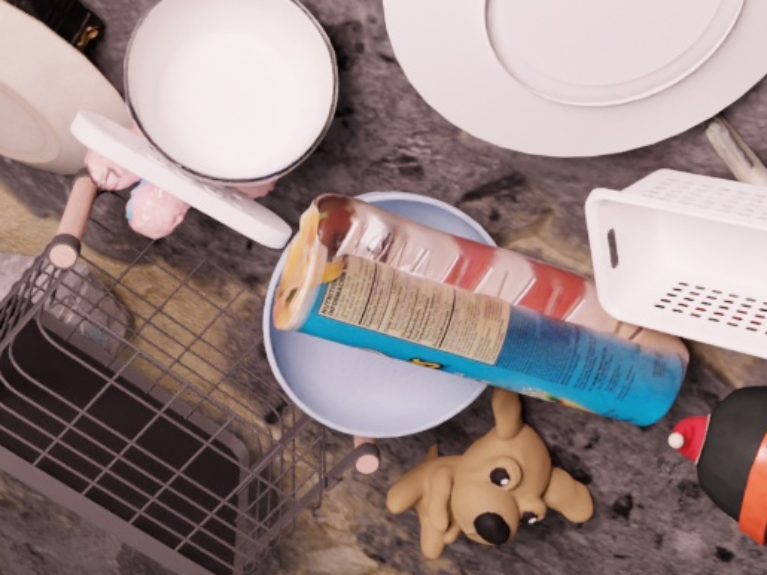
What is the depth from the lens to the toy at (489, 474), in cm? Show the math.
Opposite edges: (420, 548), (549, 451)
Actual size parallel to the image plane ≈ 10.9 cm
Size in the image = √((549 − 420)² + (548 − 451)²) = 161 px
Focal length ≈ 1370 px
Distance from the camera = focal length × actual size / size in the image = 1370 × 10.9 / 161 = 92.8 cm
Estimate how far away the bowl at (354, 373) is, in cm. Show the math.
Opposite edges: (377, 191), (377, 439)
Actual size parallel to the image plane ≈ 15.0 cm
Size in the image = 439 − 191 = 248 px
Distance from the camera = focal length × actual size / size in the image = 1370 × 15.0 / 248 = 82.9 cm
